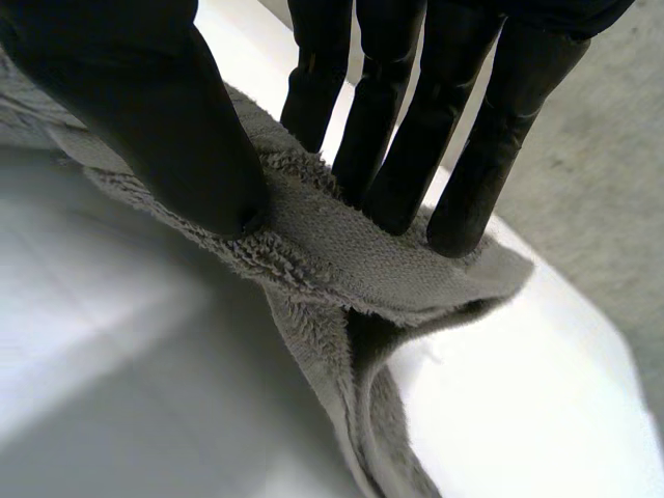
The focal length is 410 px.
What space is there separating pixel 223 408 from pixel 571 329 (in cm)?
43.6

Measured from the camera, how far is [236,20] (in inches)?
20.83

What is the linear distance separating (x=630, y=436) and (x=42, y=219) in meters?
0.48

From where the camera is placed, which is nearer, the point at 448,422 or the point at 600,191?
the point at 448,422

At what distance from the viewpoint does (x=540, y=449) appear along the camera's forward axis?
0.910 ft

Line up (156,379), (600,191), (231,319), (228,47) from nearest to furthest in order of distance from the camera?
(156,379)
(231,319)
(228,47)
(600,191)

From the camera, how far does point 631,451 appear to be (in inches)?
13.68

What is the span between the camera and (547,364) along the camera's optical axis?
0.37m

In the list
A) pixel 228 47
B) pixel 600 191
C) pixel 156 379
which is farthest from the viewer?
pixel 600 191

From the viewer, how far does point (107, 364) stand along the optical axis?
0.16m

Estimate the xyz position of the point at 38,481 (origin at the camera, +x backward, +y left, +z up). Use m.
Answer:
(-0.127, 0.091, -0.074)

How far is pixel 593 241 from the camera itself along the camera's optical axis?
0.55 metres

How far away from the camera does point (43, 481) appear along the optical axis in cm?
12.7

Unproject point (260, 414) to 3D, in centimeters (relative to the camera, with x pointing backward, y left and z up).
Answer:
(-18.3, 3.0, -7.6)

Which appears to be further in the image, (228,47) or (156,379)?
(228,47)

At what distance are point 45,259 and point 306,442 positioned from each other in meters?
0.14

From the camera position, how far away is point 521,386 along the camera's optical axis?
0.32m

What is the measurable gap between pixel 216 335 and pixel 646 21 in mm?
573

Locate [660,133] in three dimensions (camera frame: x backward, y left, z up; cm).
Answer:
(-48.4, -39.7, 13.4)

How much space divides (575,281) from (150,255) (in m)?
0.58

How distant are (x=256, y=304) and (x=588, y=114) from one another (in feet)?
1.66

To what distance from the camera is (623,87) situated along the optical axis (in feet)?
1.60
